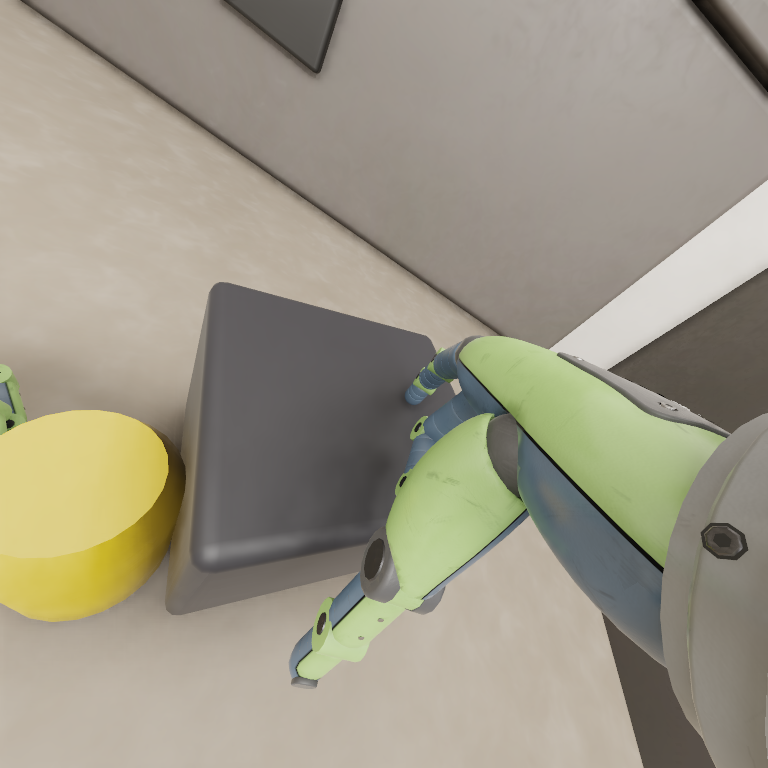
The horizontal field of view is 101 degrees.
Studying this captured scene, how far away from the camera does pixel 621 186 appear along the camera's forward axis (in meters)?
0.60

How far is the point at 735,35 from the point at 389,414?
76.3cm

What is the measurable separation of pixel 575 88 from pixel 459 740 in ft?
2.86

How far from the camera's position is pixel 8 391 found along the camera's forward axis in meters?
0.19

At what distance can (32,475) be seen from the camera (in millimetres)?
138

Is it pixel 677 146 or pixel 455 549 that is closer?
pixel 455 549

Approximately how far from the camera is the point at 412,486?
89 millimetres

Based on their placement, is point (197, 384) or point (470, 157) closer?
point (197, 384)

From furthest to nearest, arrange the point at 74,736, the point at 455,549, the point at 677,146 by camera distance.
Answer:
the point at 677,146, the point at 74,736, the point at 455,549

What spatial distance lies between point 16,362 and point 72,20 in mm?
796

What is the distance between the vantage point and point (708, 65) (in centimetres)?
48.4

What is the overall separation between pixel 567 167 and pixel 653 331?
0.61m

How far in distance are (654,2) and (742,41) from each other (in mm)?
139

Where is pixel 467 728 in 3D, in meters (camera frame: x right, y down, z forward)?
(0.072, 0.297, 0.272)

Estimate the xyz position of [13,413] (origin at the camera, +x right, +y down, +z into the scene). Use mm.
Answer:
(-217, 17, 185)

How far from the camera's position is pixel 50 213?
0.36 meters

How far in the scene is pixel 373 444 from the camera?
196 millimetres

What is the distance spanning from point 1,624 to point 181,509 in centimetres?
12.1

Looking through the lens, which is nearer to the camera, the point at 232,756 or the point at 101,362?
the point at 232,756

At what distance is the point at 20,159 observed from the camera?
1.259 ft

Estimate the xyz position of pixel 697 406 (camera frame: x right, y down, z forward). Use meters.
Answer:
(0.745, 0.054, 0.751)

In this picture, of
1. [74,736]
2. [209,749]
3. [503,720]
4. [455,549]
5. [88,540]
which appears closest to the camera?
[455,549]

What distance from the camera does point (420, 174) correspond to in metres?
0.65
